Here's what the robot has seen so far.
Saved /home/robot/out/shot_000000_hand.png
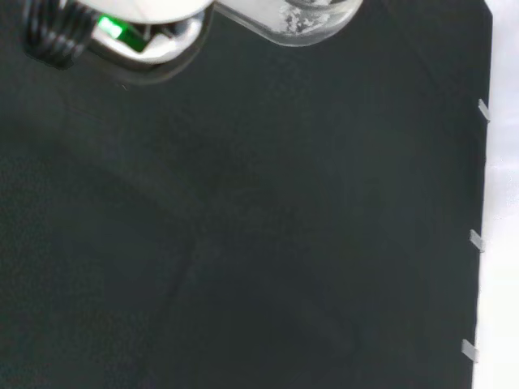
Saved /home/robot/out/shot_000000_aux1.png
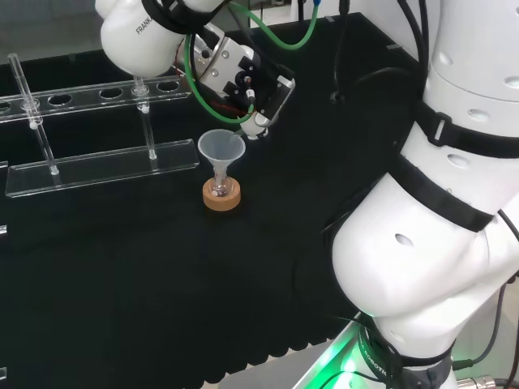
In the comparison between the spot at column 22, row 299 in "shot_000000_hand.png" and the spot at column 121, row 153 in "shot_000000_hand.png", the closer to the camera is the spot at column 22, row 299 in "shot_000000_hand.png".
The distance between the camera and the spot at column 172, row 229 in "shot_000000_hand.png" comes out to 35.8 cm.
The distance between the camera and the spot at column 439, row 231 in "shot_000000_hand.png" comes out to 67.0 cm.
